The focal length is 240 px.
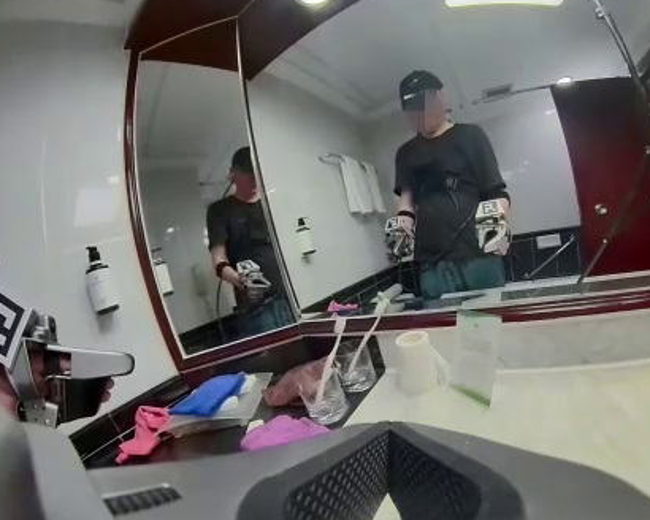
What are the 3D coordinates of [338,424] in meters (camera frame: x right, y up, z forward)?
(0.010, -0.287, 0.367)

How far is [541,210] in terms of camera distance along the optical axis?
157.1 cm

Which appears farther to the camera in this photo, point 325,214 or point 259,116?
point 325,214

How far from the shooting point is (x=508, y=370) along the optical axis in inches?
12.52

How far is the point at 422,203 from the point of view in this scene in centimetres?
100.8

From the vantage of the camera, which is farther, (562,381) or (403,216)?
(403,216)

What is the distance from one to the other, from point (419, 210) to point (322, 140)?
783mm

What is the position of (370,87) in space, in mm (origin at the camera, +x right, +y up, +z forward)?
(251, 1230, 1554)

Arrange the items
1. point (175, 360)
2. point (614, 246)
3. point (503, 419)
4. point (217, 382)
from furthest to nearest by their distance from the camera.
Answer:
point (614, 246), point (175, 360), point (217, 382), point (503, 419)

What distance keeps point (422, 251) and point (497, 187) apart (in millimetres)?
424

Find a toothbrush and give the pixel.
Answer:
(340, 332)

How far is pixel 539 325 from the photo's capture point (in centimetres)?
27.8

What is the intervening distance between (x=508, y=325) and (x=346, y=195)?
1305 millimetres

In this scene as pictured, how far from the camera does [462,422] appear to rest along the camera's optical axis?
25.9 cm

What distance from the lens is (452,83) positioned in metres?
1.555

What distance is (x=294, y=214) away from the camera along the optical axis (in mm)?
1149

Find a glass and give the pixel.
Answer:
(327, 398)

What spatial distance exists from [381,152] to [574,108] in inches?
56.74

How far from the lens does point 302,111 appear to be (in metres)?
1.336
